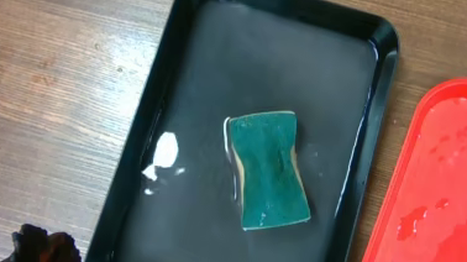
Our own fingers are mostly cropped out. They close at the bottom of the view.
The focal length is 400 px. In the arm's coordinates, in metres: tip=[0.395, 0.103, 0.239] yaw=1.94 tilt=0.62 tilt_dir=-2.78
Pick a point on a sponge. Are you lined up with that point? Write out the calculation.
Sponge: at (260, 134)
Where the gripper would land if lowered vertically: (276, 201)
Offset right in the image ~ -0.013 m
Offset up in the image ~ 0.053 m
Image right, in the arm's axes = (cos(yaw), sin(yaw)) = (cos(1.94), sin(1.94)) = (-0.361, 0.933)
Image up, in the arm's axes = (-sin(yaw), cos(yaw)) = (-0.933, -0.361)
Move = offset right * image right + offset up * image up = -0.013 * (-0.361, 0.933) + 0.053 * (-0.933, -0.361) = (-0.045, -0.031) m
New position = tip + move = (0.395, 0.103) + (-0.045, -0.031) = (0.350, 0.072) m
Distance to move = sqrt((-0.045)**2 + (-0.031)**2) = 0.055 m
Lined up (within 0.02 m)? 0.055 >= 0.02, so no
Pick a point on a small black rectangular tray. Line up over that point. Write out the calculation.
Small black rectangular tray: at (268, 50)
Where the gripper would land if lowered vertically: (276, 201)
Offset right in the image ~ -0.007 m
Offset up in the image ~ 0.131 m
Image right, in the arm's axes = (cos(yaw), sin(yaw)) = (cos(1.94), sin(1.94)) = (-0.361, 0.933)
Image up, in the arm's axes = (-sin(yaw), cos(yaw)) = (-0.933, -0.361)
Move = offset right * image right + offset up * image up = -0.007 * (-0.361, 0.933) + 0.131 * (-0.933, -0.361) = (-0.120, -0.054) m
New position = tip + move = (0.395, 0.103) + (-0.120, -0.054) = (0.275, 0.049) m
Distance to move = sqrt((-0.120)**2 + (-0.054)**2) = 0.132 m
Lined up to begin with (within 0.02 m)? 0.132 >= 0.02, so no
